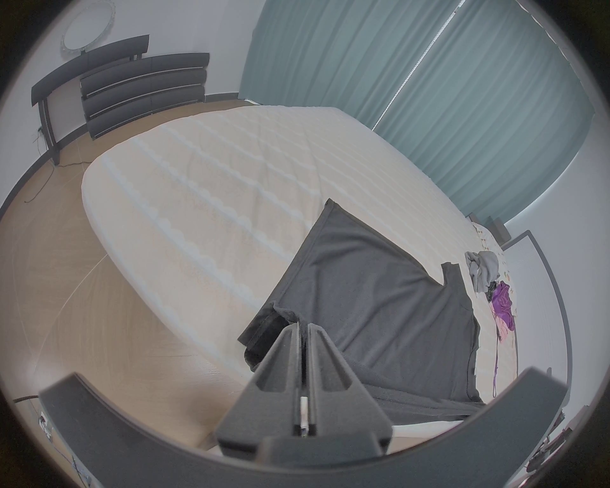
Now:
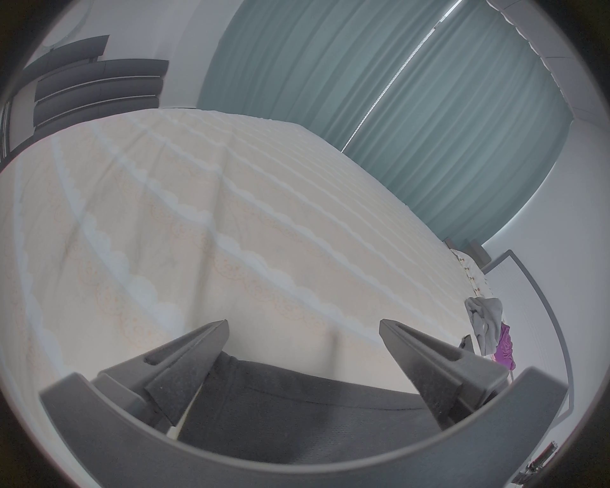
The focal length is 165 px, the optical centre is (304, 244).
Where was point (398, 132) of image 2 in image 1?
[424, 113]
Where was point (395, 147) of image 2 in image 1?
[421, 126]
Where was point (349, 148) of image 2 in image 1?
[379, 126]
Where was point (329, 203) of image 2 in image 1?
[361, 169]
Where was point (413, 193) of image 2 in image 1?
[438, 168]
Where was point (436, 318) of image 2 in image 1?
[426, 238]
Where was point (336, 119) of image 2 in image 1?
[367, 101]
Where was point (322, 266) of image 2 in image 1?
[358, 192]
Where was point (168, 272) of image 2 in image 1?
[309, 182]
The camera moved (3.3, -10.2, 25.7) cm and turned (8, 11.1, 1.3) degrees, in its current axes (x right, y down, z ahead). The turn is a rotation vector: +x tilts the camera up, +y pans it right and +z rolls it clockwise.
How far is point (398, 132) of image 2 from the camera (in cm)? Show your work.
Match in image 1: (424, 113)
Lens distortion: too large to triangulate
Depth by eye ~ 104.0 cm
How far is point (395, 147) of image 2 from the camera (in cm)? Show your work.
Match in image 1: (421, 126)
Lens distortion: too large to triangulate
Depth by eye ~ 111.1 cm
